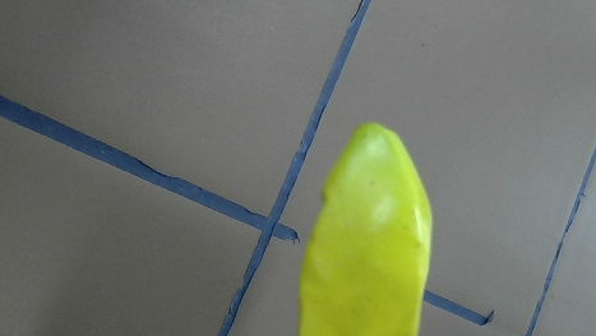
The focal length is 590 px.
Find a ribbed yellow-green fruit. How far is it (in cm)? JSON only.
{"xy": [366, 263], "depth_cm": 14.1}
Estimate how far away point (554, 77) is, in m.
0.610
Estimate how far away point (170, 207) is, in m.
0.374
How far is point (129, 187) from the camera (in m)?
0.356
